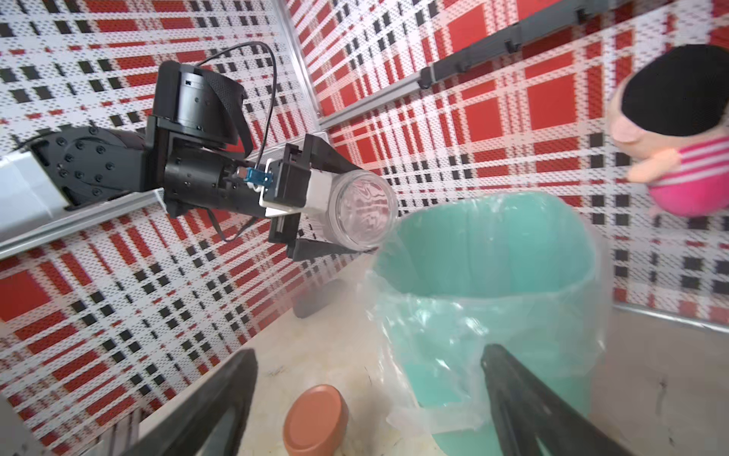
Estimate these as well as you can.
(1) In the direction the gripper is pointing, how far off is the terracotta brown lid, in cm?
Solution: 11.4
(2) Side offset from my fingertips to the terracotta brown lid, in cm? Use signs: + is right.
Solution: -6.5
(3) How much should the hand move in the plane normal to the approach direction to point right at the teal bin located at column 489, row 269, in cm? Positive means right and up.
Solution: (+18.6, -14.5)
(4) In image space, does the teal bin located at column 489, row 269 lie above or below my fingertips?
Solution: Above
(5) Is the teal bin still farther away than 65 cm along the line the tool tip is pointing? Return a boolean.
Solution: False
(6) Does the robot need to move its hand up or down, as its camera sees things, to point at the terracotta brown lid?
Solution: down
